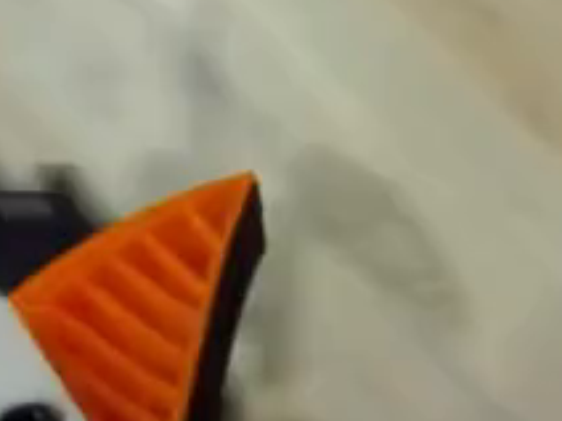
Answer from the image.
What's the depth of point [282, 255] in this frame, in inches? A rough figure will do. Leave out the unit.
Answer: 18
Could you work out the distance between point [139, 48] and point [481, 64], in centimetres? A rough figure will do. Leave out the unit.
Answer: 23
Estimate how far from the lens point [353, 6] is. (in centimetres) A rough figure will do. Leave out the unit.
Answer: 38
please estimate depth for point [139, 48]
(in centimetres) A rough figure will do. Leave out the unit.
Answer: 51
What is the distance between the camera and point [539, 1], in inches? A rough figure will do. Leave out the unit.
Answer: 12
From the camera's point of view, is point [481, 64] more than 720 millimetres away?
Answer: no
